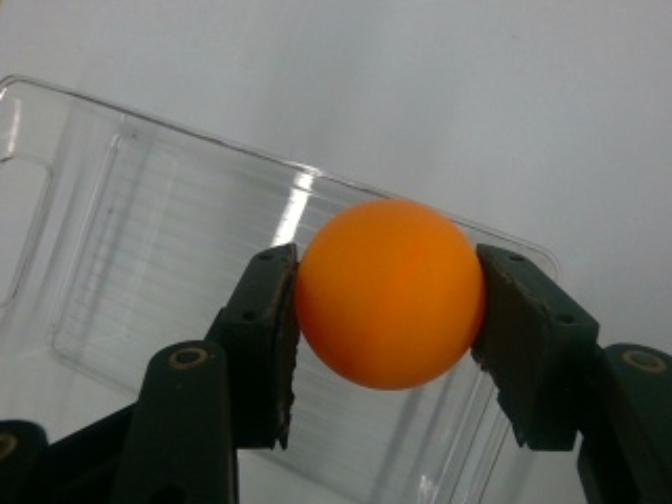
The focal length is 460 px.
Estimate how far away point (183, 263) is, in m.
0.272
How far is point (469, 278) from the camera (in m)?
0.080
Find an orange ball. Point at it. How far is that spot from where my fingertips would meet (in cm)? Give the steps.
Where the fingertips would meet: pixel (385, 282), depth ≈ 11.4 cm
Orange ball: pixel (391, 290), depth ≈ 7.5 cm
Forward = object depth − fingertip depth = 7.5 − 11.4 = -3.9 cm
Right of the fingertips ≈ -0.2 cm
Down from the fingertips ≈ -0.1 cm
Distance = √(forward² + right² + down²) = √((-3.9)² + (-0.2)² + (-0.1)²) = 3.9 cm
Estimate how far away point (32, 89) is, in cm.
30.4
